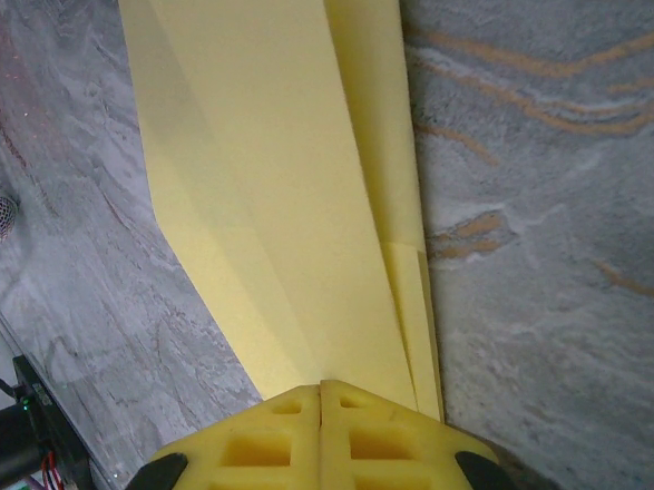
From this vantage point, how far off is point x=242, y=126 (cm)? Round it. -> Roughly 9 centimetres.
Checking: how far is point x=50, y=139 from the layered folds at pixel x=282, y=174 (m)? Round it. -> 0.17 metres
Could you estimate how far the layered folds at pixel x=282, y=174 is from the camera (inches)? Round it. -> About 3 inches.
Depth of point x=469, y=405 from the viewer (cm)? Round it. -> Point x=469, y=405 sits about 7 centimetres away.
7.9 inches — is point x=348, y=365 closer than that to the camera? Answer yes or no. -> Yes
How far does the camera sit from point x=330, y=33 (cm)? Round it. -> Estimated at 7 centimetres.
